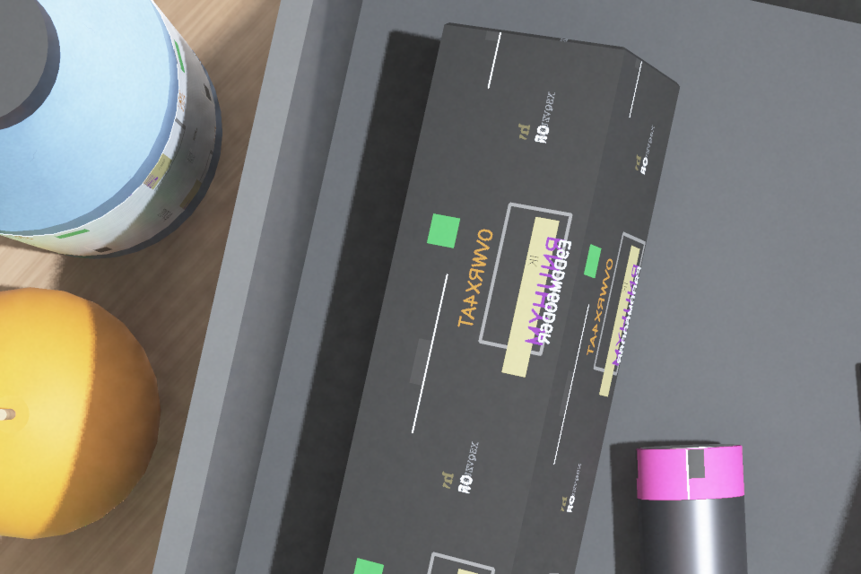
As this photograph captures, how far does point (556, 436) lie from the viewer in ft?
1.663

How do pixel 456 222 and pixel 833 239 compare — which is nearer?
pixel 456 222

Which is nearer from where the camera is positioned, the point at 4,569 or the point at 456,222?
the point at 456,222

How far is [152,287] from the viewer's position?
22.05 inches

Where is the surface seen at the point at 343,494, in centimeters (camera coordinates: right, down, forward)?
(-2.0, 4.9, 51.8)

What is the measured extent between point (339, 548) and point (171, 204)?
9.0 cm

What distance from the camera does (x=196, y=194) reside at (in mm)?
548

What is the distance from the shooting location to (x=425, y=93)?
0.558 m

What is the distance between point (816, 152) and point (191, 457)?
19.8cm

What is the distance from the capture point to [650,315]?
55.5cm

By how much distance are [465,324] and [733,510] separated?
81 mm

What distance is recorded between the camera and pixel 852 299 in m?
0.554

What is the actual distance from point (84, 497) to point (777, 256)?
0.181m

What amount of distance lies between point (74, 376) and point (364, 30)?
119 mm

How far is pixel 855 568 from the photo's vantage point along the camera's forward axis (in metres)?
0.551

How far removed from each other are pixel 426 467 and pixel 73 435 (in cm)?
8.1

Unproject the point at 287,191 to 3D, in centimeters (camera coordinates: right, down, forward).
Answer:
(-3.1, -2.1, 47.4)

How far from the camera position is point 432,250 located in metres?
0.516

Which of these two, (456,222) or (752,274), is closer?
(456,222)

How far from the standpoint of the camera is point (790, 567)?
55.1 cm

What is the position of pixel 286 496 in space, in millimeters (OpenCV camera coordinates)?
(-36, 53, 554)
